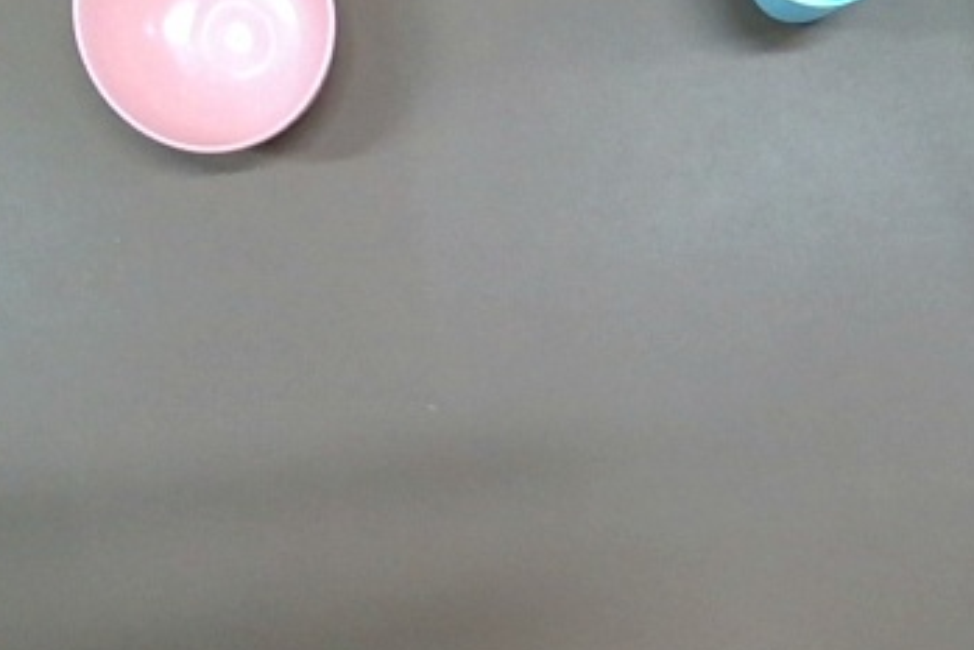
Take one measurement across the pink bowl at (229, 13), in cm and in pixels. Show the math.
True size: about 13.1 cm
Endpoints: (73, 13), (333, 13)
Apparent size = 333 - 73 = 260 px
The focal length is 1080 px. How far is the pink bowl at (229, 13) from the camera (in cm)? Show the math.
Depth = focal length * true size / apparent size = 1080 * 13.1 / 260 = 54.4 cm
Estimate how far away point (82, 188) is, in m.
0.611
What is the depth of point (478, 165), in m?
0.606
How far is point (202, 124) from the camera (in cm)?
58.0
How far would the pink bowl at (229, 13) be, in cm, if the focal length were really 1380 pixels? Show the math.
Depth = focal length * true size / apparent size = 1380 * 13.1 / 260 = 69.5 cm
